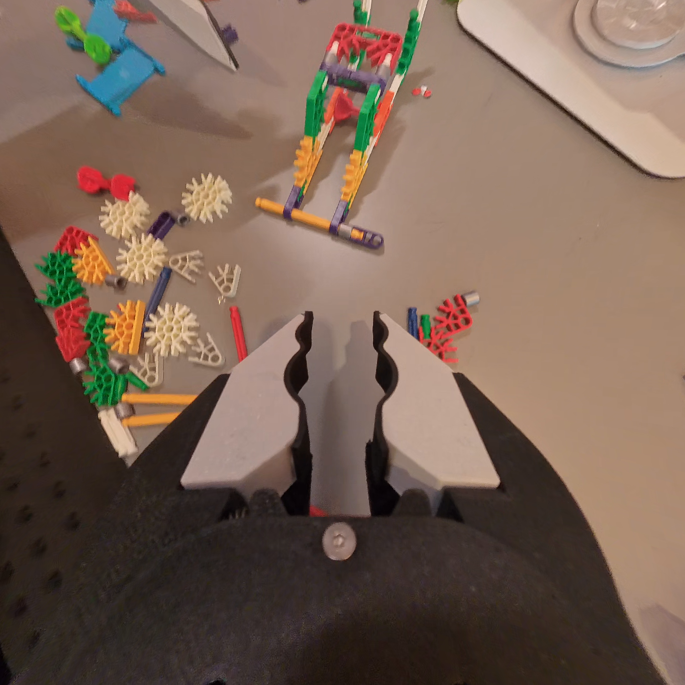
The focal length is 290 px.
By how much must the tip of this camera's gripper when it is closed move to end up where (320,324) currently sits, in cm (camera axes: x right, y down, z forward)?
(-1.6, 0.2, 5.0)

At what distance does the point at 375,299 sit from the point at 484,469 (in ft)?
0.49

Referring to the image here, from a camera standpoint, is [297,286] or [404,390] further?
[297,286]

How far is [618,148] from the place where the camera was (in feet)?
0.66

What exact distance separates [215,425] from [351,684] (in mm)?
55

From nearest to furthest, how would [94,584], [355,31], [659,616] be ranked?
[94,584]
[659,616]
[355,31]

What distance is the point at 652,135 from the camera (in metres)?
0.20

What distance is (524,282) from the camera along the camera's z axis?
0.20 metres

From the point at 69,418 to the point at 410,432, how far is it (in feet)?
0.75

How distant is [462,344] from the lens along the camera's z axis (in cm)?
19.2

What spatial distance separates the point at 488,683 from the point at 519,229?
0.23 m

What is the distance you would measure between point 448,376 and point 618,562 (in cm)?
18.2

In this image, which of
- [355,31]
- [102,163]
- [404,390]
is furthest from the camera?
[102,163]

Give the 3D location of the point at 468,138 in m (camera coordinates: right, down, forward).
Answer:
(0.095, -0.154, 0.218)

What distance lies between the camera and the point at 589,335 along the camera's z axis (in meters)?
0.19

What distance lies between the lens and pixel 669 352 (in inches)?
7.09

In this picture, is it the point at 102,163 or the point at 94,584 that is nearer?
the point at 94,584

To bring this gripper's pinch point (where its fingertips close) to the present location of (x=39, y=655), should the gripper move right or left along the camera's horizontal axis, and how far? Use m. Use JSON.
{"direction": "left", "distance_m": 0.043}

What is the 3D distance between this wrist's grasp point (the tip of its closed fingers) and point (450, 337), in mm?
84

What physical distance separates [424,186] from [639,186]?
5.78 inches

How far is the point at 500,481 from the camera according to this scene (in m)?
0.06

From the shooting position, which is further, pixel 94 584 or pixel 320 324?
pixel 320 324

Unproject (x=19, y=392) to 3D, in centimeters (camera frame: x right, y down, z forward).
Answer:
(-21.3, 3.3, 19.0)

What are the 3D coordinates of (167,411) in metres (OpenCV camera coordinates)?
(-0.122, 0.048, 0.200)

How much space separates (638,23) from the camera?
20.8 cm

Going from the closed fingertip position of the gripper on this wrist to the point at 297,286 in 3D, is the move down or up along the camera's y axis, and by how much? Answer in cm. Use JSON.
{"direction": "up", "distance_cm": 2.6}

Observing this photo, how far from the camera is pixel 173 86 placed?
0.25 meters
